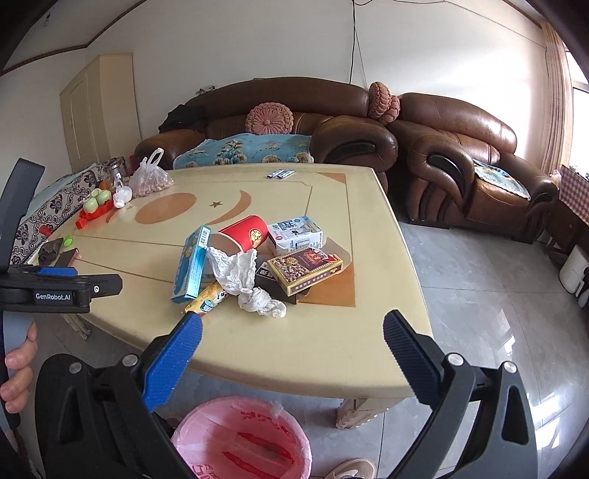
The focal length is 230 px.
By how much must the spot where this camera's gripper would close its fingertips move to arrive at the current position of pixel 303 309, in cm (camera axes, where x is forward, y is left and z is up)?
(17.7, -1.5, -4.7)

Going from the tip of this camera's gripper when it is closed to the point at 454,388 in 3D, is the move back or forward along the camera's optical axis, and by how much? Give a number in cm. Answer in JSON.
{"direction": "back", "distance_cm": 7.9}

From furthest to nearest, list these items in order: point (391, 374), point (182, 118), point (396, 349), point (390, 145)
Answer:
point (182, 118) > point (390, 145) > point (391, 374) > point (396, 349)

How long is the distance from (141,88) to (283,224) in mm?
2954

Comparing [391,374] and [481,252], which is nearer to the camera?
[391,374]

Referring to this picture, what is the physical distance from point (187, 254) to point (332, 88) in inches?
69.58

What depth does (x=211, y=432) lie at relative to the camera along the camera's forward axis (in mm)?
371

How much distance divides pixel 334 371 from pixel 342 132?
115.8cm

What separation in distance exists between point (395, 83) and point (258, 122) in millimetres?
1268

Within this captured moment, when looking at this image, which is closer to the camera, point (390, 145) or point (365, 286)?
point (365, 286)

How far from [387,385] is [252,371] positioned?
15.9 cm

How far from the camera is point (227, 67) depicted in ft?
5.22

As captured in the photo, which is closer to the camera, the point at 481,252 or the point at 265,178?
the point at 265,178

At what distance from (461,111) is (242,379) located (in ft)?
7.31

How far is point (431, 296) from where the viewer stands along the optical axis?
864 millimetres

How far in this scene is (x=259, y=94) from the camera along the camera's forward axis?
5.030 ft

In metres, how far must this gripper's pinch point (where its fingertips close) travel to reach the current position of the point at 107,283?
0.15

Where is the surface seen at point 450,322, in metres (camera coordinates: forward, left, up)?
(0.741, -0.668, -0.309)

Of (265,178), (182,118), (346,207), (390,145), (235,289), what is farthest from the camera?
(182,118)

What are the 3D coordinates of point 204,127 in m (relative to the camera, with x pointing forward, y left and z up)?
(1.661, 0.758, 1.057)

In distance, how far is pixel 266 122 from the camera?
4.894 ft

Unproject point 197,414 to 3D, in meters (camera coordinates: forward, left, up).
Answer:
(0.331, 0.186, -0.329)

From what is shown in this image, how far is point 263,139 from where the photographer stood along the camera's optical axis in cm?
139.3

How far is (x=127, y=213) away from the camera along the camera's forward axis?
59.9 cm

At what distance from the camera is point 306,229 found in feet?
1.26

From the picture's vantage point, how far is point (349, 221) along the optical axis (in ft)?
1.60

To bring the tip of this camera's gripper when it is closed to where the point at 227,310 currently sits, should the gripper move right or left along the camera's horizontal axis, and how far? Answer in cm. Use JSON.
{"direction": "left", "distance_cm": 9.4}
